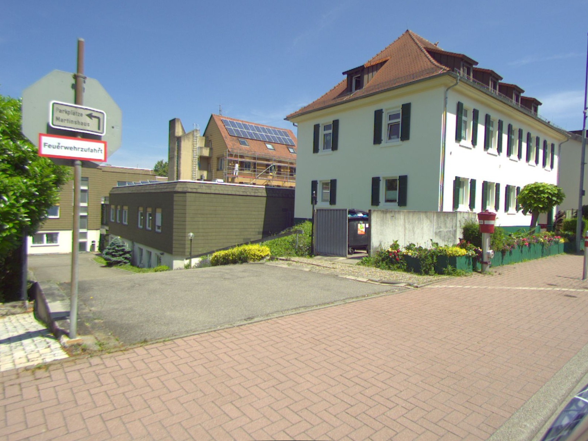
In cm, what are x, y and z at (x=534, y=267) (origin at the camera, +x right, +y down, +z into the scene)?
(624, 117, 949)

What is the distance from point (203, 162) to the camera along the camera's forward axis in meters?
48.6

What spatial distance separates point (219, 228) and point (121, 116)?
20435 mm

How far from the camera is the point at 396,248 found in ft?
31.3

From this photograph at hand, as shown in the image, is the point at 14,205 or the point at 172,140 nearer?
the point at 14,205

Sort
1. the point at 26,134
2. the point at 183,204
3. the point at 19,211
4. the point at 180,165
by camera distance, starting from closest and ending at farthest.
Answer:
the point at 26,134, the point at 19,211, the point at 183,204, the point at 180,165

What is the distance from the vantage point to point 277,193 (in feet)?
88.6

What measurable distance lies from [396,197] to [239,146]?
29.5 metres

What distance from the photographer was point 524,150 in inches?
941

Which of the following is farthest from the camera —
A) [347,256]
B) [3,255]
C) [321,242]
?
[321,242]

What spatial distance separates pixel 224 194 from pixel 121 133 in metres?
20.4

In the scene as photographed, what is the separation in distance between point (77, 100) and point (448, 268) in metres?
7.53

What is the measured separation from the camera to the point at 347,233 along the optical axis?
11.2 m

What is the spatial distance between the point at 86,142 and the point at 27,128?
0.49 meters

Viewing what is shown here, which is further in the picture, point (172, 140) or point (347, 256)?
point (172, 140)

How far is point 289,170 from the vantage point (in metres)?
50.1

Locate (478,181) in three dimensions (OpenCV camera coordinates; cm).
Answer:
(1005, -204, 1985)

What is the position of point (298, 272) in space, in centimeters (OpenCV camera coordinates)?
(10, 118, 860)

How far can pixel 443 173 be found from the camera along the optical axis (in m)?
17.5

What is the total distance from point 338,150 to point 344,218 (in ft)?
39.8

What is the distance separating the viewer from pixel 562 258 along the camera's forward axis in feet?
37.7

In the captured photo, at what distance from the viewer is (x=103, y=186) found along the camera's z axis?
4437cm

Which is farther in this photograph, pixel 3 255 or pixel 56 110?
pixel 3 255
